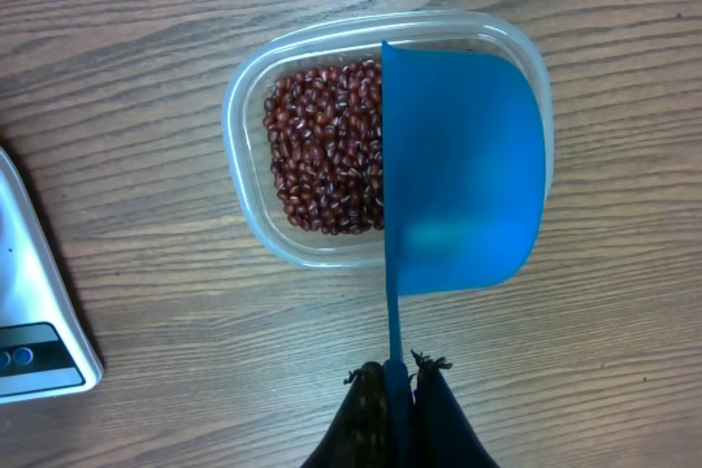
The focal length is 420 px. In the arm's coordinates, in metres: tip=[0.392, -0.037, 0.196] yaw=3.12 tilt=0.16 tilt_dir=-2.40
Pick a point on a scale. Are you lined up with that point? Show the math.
Scale: pixel (50, 365)
Going straight down, the gripper lands at: (381, 210)
Error right in the image ~ -0.226 m
Error up in the image ~ -0.115 m
Image right, in the arm's axes = (cos(yaw), sin(yaw)) = (cos(3.12), sin(3.12)) = (-1.000, 0.022)
Image up, in the arm's axes = (-sin(yaw), cos(yaw)) = (-0.022, -1.000)
Move = error right * image right + error up * image up = -0.226 * (-1.000, 0.022) + (-0.115) * (-0.022, -1.000) = (0.229, 0.110) m
New position = tip + move = (0.392, -0.037) + (0.229, 0.110) = (0.621, 0.073) m
Length of the move = sqrt(0.229**2 + 0.110**2) = 0.254 m
Lined up (within 0.02 m)? 0.254 >= 0.02, so no
